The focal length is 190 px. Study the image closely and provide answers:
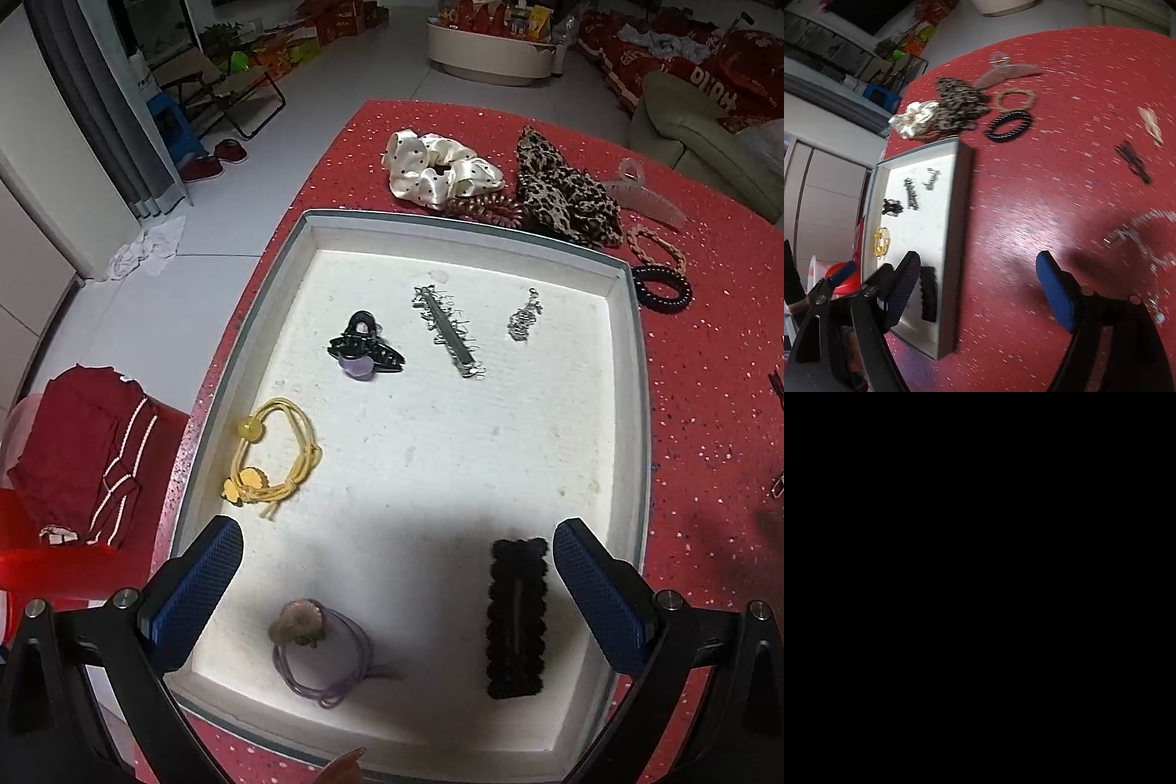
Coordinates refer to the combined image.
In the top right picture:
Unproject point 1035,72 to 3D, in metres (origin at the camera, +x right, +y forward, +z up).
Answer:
(0.085, 0.229, 0.189)

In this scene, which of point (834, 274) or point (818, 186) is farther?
point (818, 186)

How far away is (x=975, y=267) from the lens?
208 mm

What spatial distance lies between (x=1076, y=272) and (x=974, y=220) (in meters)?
0.131

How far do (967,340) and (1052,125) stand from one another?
0.952 feet

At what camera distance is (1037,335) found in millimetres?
150

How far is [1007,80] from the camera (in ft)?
0.839

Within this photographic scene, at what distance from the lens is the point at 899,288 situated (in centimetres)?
8.0

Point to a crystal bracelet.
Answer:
[1160, 238]

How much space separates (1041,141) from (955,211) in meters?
0.130

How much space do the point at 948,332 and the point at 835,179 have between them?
155.1 cm

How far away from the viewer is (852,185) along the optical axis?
4.338 ft

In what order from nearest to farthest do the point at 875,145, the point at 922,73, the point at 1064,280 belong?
the point at 1064,280, the point at 875,145, the point at 922,73

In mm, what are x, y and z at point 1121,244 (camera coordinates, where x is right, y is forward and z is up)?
(138, 137, -45)

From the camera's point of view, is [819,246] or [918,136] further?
[819,246]

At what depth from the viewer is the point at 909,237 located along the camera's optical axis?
269 millimetres

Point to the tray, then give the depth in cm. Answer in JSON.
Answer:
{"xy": [958, 211], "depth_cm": 21.4}

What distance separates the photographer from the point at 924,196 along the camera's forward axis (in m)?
0.270

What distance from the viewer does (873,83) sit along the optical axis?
1335 mm
